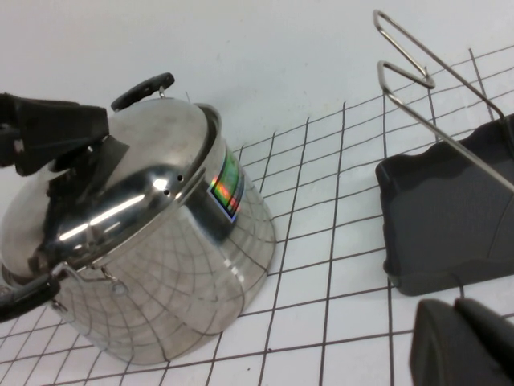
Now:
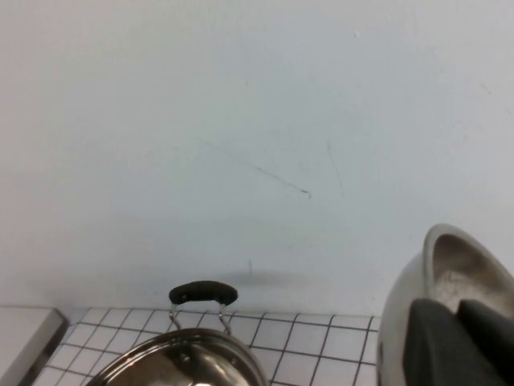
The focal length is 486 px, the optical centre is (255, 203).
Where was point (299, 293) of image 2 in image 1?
[237, 115]
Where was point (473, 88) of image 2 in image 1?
out of view
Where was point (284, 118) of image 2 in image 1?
out of view
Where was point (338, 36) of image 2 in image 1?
out of view
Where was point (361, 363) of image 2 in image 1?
[303, 145]
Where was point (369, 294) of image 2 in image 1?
[298, 87]
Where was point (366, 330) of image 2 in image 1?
[304, 126]
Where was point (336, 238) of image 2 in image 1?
[253, 24]
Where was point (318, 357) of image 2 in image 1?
[265, 158]
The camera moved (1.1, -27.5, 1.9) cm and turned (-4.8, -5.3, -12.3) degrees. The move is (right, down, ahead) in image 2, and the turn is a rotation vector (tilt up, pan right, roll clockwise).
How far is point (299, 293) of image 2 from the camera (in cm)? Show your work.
Match in image 1: (237, 115)
Lens distortion: small
Without the rotation = (237, 115) rotated by (4.8, 5.3, 12.3) degrees = (306, 75)
Shift in y = 75 - 293 = -218 px
Pixels from centre = 75 - 203 = -128 px
Depth = (focal length · move down - pixels from centre · move ahead) / shift = (486 · (-27.5) - (-128) · 1.9) / (-218) = (-13365 - (-243.2)) / (-218) = -13121.8 / (-218) = 60.2 cm
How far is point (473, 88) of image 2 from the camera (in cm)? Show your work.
Match in image 1: out of view, so can't triangulate
Estimated depth ≈ 35.5 cm
